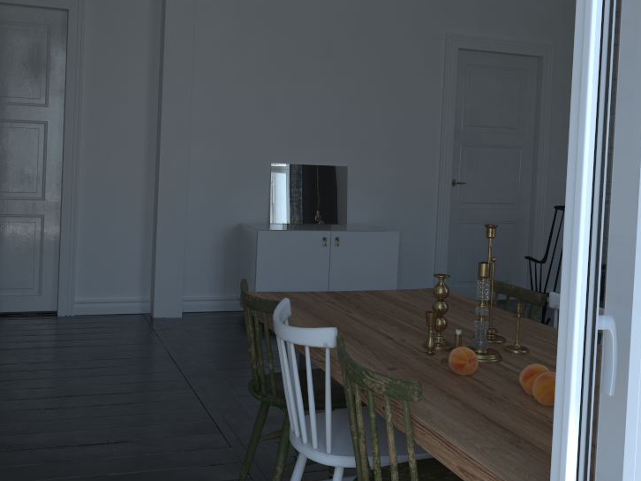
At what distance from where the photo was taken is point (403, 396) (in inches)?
73.9

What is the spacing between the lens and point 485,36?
7.08 m

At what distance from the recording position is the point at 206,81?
622cm

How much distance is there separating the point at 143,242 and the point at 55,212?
2.35ft

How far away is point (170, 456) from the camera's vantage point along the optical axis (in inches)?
136

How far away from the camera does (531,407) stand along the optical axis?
2075 millimetres

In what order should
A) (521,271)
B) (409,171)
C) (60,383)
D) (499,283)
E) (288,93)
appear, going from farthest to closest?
(521,271) > (409,171) > (288,93) > (60,383) > (499,283)

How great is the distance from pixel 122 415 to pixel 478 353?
2.11m

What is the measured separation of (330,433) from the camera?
2.39 m

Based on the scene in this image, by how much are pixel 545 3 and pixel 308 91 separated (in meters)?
2.55

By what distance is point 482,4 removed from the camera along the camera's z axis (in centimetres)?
703

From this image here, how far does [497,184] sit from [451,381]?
17.6 feet

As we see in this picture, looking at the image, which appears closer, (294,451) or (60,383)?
(294,451)

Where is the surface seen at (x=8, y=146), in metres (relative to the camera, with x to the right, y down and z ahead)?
(-2.36, -0.71, 5.80)

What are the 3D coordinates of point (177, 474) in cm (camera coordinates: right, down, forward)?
(-59, 96, 328)

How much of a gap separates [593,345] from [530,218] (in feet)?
26.6

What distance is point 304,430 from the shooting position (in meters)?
2.47

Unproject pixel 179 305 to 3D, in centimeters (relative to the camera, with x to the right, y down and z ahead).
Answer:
(-111, 51, 617)

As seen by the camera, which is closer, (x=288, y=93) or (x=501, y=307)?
(x=288, y=93)

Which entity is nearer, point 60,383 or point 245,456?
point 245,456

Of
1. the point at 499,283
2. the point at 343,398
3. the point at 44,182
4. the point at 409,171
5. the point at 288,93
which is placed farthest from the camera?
the point at 409,171

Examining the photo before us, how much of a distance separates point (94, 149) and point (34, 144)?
0.45 m

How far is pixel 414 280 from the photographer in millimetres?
7116
